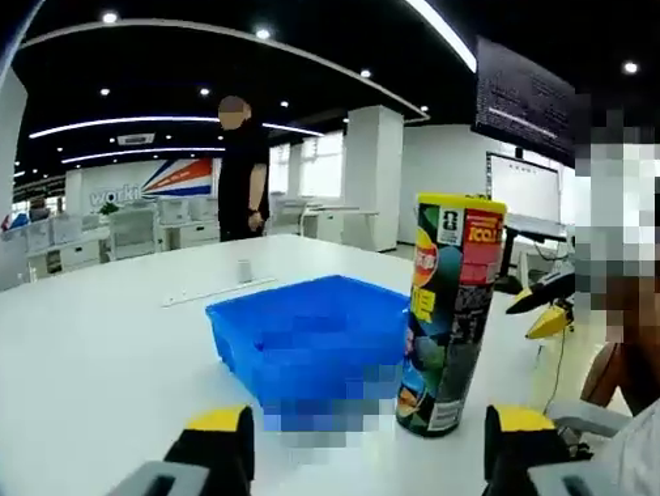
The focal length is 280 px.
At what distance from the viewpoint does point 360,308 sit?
41.1cm

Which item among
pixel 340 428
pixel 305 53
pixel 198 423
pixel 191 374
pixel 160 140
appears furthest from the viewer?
pixel 160 140

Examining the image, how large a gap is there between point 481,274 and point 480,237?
0.026m

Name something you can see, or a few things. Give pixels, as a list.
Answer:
- white bench (85,352)

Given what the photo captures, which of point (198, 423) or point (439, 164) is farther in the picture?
point (439, 164)

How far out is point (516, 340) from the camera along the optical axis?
35.3 cm

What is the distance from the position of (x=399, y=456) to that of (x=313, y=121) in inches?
226.33

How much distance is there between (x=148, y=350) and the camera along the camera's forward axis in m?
0.321

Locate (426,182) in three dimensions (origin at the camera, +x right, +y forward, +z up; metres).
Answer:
(1.744, 4.768, 1.240)

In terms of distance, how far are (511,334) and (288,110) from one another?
17.854ft

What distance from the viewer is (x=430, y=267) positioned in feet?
0.605

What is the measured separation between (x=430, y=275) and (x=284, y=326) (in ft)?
0.846

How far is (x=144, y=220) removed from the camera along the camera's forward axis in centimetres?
188.4

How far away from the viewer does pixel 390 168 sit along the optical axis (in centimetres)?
438.5

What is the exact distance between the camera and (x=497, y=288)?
23.42 inches

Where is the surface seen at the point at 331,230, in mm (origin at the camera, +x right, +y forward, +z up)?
(14, 3361, 207)

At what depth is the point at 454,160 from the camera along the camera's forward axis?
439.6cm

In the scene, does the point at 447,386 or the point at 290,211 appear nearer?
the point at 447,386
